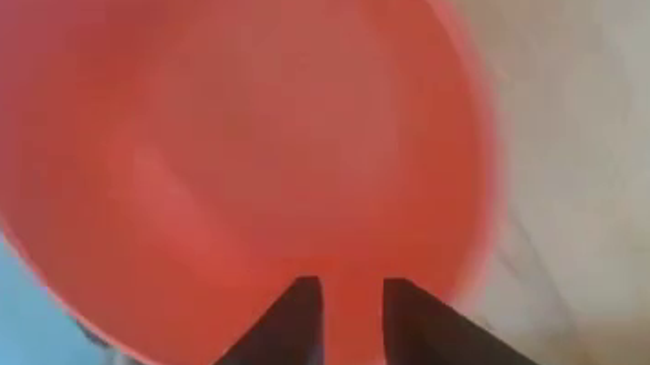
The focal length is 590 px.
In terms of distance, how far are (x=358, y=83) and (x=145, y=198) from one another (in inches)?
3.57

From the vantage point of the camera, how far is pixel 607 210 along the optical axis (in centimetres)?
21.0

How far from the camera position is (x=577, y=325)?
235mm

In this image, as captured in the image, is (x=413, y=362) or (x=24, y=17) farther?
(x=24, y=17)

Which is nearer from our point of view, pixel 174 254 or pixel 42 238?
pixel 42 238

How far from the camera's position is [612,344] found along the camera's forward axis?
0.235 meters

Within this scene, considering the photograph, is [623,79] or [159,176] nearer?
[623,79]

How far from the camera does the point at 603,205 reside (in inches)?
8.26

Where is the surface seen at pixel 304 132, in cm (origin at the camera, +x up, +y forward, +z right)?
(1.8, 21.8, -0.8)

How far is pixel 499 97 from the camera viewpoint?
0.202m

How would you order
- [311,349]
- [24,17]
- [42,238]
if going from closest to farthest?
[311,349] < [24,17] < [42,238]

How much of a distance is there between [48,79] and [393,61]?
11.1 cm

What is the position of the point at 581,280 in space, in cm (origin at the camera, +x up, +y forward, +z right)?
(-3.7, 22.5, 9.6)

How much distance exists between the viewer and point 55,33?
0.598 feet

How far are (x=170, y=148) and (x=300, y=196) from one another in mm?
53

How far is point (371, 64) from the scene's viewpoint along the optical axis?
200 millimetres

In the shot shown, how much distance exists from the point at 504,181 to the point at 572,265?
4.3 centimetres

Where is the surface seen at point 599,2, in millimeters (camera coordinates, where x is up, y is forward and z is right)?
(53, 181, 82)

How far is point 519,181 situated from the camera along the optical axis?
0.213 meters

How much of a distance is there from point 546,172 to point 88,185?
0.160m

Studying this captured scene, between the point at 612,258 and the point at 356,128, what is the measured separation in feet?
0.342

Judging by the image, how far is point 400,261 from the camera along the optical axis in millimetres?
204

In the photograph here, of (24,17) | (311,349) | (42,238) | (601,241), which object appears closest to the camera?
(311,349)
